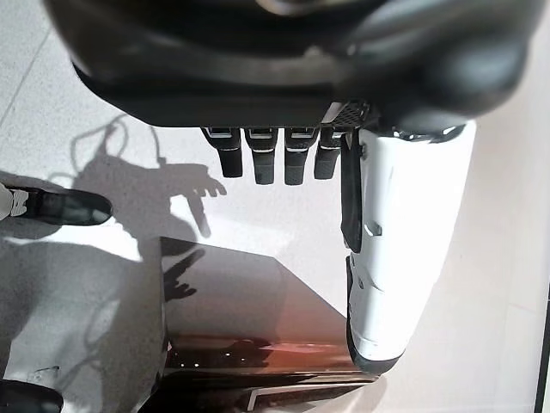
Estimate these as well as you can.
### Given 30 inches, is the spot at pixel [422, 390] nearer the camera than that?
no

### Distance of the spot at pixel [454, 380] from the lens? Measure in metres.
about 1.092 metres

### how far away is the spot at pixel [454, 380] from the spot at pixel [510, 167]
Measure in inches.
about 37.1 inches

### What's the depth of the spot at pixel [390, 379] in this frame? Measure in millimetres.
about 949 millimetres

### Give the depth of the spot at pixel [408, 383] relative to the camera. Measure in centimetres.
about 98.6 centimetres

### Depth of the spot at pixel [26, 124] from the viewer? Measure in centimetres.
about 52.9 centimetres

